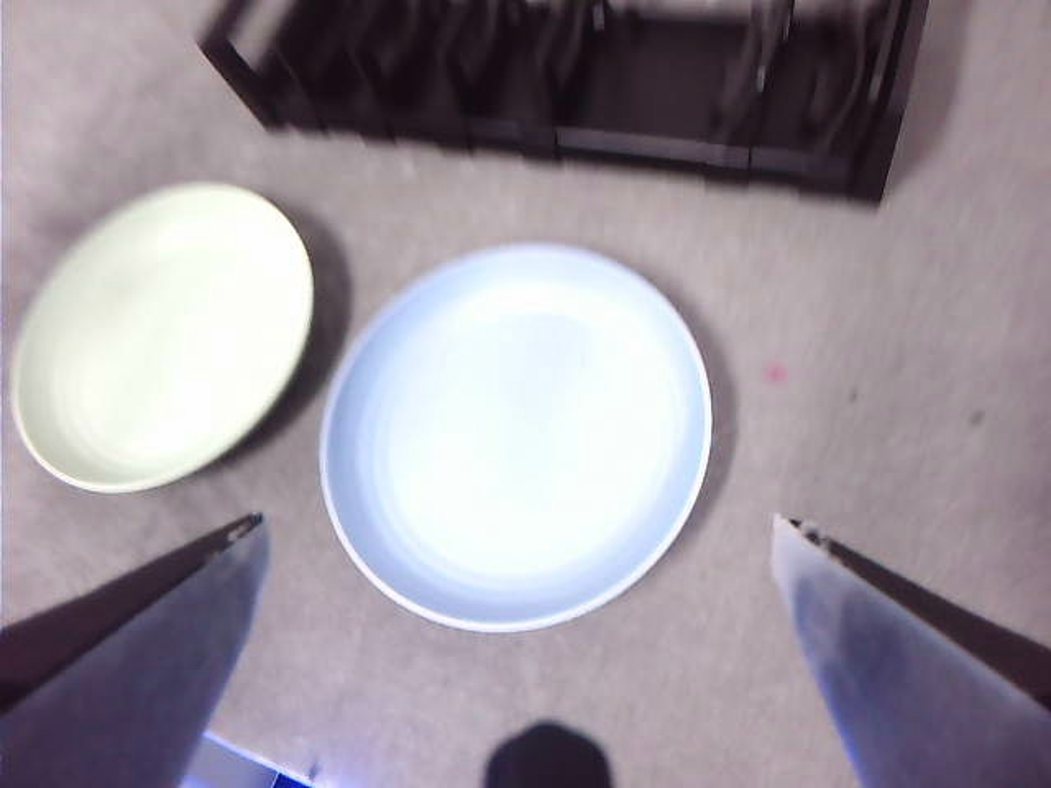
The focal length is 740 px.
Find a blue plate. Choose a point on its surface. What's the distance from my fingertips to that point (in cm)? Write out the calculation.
Where the fingertips would meet: pixel (537, 534), depth: about 13.4 cm
Blue plate: pixel (518, 430), depth: about 38.7 cm
Forward = object depth - fingertip depth = 38.7 - 13.4 = 25.3 cm
Right of the fingertips: about -1.1 cm
Down from the fingertips: about -0.5 cm
Total distance = sqrt(forward^2 + right^2 + down^2) = sqrt(25.3^2 + (-1.1)^2 + (-0.5)^2) = 25.3 cm
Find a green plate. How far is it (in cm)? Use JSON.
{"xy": [161, 334], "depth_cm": 46.7}
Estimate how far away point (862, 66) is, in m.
0.383
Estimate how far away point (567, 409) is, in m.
0.385
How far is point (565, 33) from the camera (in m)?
0.440
